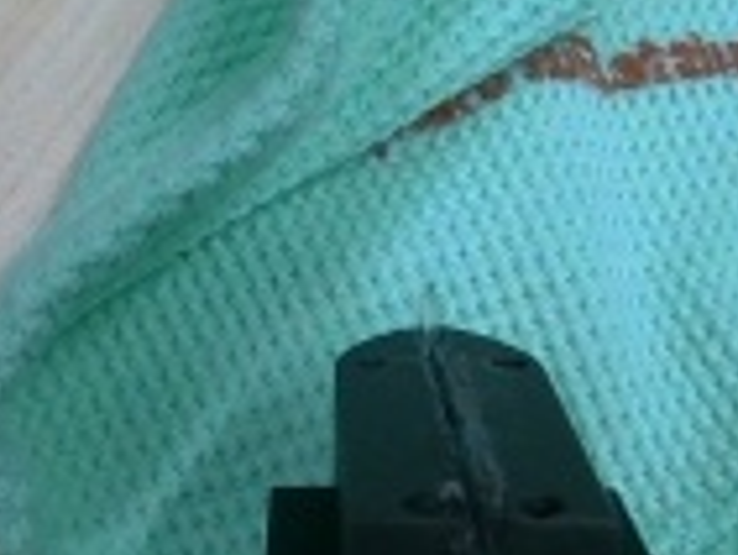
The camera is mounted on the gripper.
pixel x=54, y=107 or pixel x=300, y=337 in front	pixel x=300, y=337
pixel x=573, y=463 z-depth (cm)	8
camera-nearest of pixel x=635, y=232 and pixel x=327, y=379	pixel x=327, y=379
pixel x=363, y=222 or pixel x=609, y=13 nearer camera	pixel x=363, y=222
